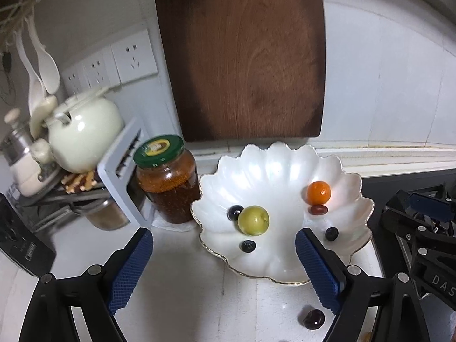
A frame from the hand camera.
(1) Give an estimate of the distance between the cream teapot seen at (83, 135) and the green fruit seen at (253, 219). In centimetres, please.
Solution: 29.8cm
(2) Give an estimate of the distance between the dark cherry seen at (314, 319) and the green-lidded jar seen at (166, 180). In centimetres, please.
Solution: 28.0cm
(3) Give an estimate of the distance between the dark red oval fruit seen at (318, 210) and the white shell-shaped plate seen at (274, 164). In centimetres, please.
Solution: 13.2cm
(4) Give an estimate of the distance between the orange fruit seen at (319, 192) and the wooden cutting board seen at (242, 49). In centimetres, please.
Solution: 26.8cm
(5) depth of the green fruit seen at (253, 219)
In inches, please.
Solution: 11.0in
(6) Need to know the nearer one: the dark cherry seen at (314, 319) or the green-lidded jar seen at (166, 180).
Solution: the dark cherry
